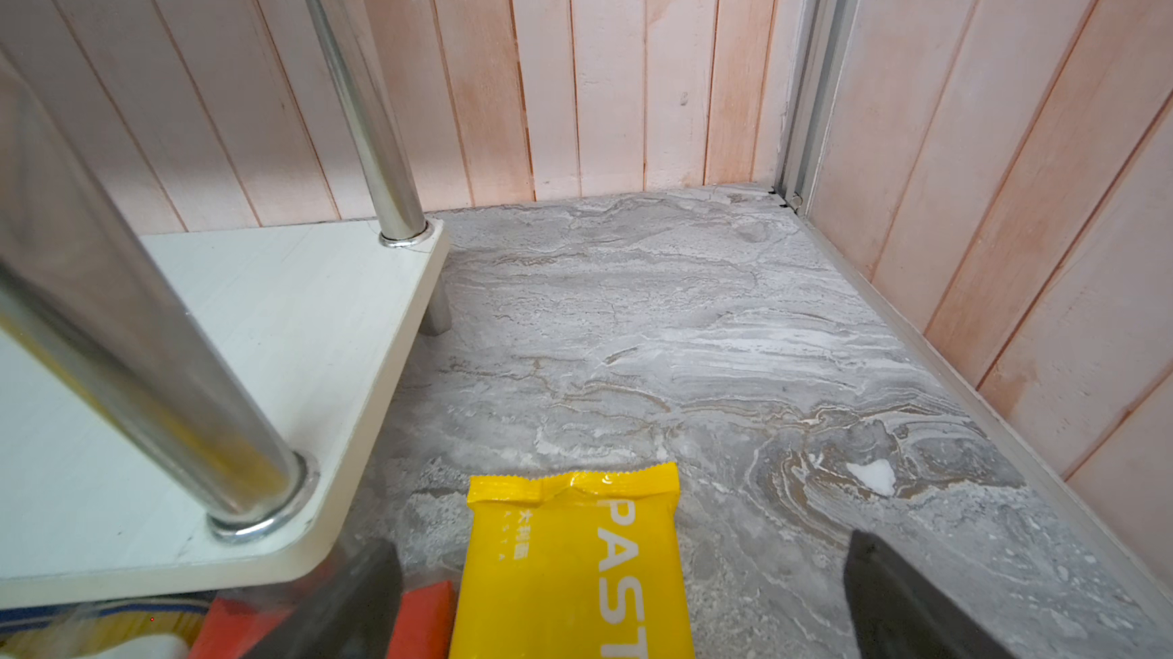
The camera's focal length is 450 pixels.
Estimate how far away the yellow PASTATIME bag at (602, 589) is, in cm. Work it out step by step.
True size ≈ 8.2 cm
Edges: (461, 589), (684, 589)
Size in pixels = 684 − 461 = 223 px
Distance = focal length × true size ÷ size in pixels = 450 × 8.2 ÷ 223 = 16.5 cm
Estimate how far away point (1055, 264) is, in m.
0.256
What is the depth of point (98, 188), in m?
0.096
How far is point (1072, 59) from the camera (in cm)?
24.0
